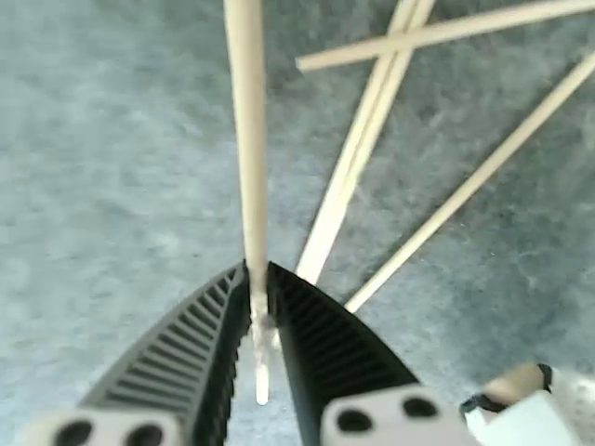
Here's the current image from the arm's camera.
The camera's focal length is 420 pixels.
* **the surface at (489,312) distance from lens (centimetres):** 22
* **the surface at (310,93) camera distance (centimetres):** 16
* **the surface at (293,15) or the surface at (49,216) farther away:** surface at (49,216)
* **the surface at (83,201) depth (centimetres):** 18
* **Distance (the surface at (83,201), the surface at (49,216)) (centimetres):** 2
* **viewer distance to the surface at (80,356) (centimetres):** 22
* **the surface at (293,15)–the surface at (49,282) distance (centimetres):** 16
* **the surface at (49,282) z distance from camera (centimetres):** 20
